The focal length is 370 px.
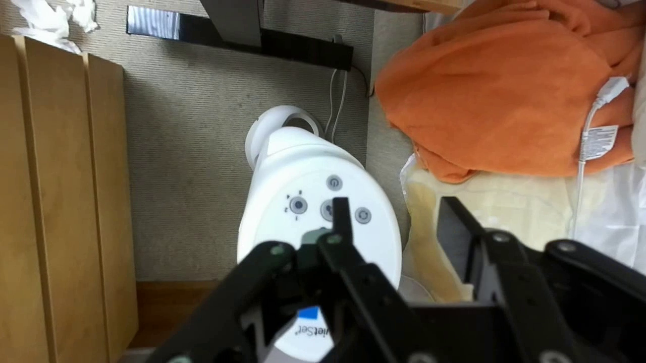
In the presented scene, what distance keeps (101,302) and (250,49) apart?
75.7cm

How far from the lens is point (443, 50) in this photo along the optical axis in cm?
58.8

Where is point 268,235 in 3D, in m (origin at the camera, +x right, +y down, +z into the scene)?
(-0.040, 0.036, 0.256)

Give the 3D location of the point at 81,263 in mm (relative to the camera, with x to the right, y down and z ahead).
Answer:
(-543, 179, 824)

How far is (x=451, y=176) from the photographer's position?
24.52 inches

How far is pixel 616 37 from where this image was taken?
53.2cm

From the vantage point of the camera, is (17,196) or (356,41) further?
(356,41)

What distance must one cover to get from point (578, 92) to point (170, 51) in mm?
1056

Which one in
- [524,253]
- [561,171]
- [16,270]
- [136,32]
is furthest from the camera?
[136,32]

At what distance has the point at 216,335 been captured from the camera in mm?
84

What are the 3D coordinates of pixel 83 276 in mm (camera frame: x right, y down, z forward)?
(-542, 209, 829)

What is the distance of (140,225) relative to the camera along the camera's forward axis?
119.3cm

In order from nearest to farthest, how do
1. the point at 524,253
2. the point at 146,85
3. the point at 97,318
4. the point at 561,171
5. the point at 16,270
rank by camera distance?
the point at 524,253, the point at 561,171, the point at 16,270, the point at 97,318, the point at 146,85

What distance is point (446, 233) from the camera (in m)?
0.159

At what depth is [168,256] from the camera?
1.224 meters

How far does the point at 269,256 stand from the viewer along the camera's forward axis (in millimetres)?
114

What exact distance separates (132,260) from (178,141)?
39.6 cm

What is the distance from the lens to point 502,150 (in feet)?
1.797

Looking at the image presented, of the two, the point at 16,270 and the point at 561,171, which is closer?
the point at 561,171

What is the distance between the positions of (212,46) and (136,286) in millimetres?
796

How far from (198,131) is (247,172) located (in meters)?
0.200

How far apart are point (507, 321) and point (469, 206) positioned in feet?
1.843
